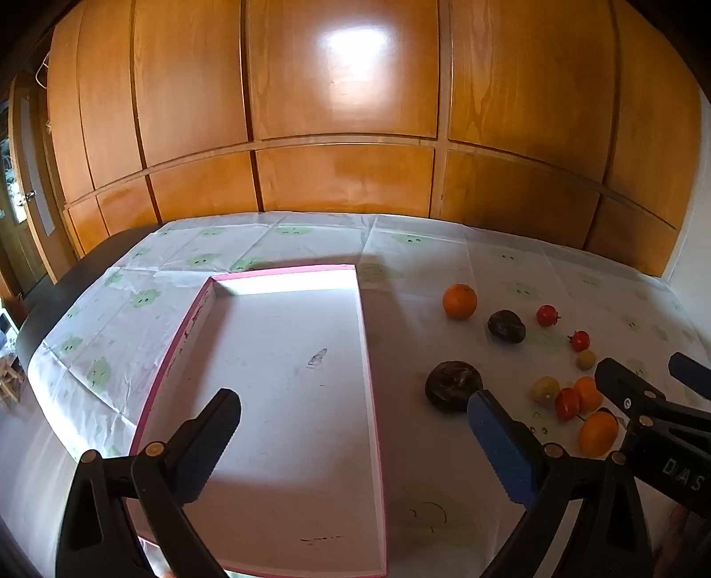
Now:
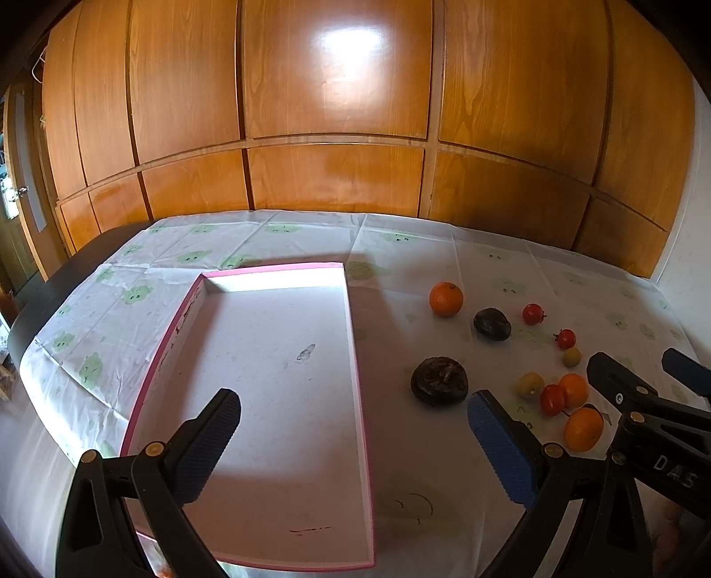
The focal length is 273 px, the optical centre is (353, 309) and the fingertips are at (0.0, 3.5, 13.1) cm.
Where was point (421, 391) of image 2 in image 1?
[435, 396]
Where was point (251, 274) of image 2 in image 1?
[261, 276]
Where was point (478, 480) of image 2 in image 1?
[493, 488]
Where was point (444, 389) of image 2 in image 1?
[459, 395]
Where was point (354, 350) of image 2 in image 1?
[367, 355]
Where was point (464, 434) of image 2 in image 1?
[468, 437]
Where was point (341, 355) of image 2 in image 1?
[353, 360]
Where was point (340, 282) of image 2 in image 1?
[352, 285]
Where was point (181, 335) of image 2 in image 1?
[190, 339]
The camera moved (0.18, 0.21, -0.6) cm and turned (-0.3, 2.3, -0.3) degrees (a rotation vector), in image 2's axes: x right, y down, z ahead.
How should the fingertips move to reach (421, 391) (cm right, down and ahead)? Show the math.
Same point in image 1: (435, 396)
Lens distortion: small
Without the rotation = (435, 396) rotated by (0.3, -2.3, 0.3) degrees = (423, 394)
Shift in y = 394 − 391 = 3 px, too small to triangulate
Depth by eye ≈ 20.7 cm
Right of the camera ≈ 5.4 cm
Down from the camera ≈ 6.5 cm
From the fingertips = (right, down, depth) − fingertips = (5.4, 6.5, 20.7) − (0.0, 3.5, 13.1) = (5.4, 3.0, 7.6) cm
Is that point where the fingertips would close? no
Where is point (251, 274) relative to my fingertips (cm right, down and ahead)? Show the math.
Same point in image 1: (261, 276)
Lens distortion: small
Without the rotation = (261, 276) rotated by (0.3, -2.3, 0.3) degrees = (249, 274)
Shift in x = 249 − 251 = -2 px, too small to triangulate
Depth by eye ≈ 31.4 cm
Right of the camera ≈ -12.4 cm
Down from the camera ≈ -4.4 cm
From the fingertips = (right, down, depth) − fingertips = (-12.4, -4.4, 31.4) − (0.0, 3.5, 13.1) = (-12.4, -7.9, 18.3) cm
Is that point where the fingertips would close? no
